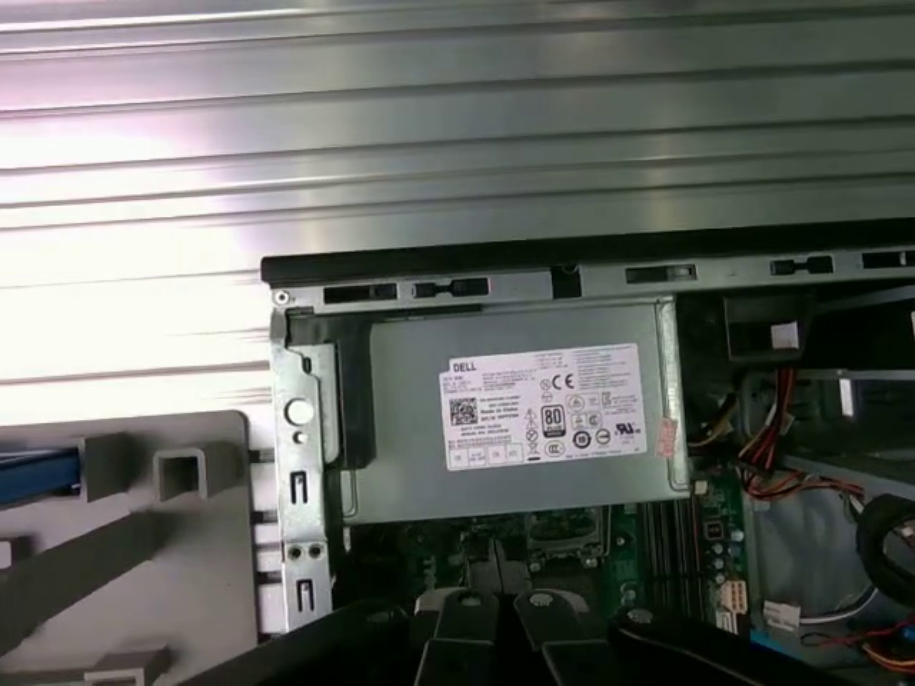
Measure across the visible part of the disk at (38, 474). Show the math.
True size: about 2.4 cm
Edge pixels: (36, 454), (42, 498)
Size in the image = sqrt((42 - 36)^2 + (498 - 454)^2) = 44 px
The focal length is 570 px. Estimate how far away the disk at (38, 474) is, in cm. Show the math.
Depth = focal length * true size / size in the image = 570 * 2.4 / 44 = 31.1 cm
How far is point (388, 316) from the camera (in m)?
0.213
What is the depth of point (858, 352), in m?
0.272
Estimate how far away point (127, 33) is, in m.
0.382
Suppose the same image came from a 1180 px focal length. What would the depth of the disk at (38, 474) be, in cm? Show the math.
Depth = focal length * true size / size in the image = 1180 * 2.4 / 44 = 64.4 cm
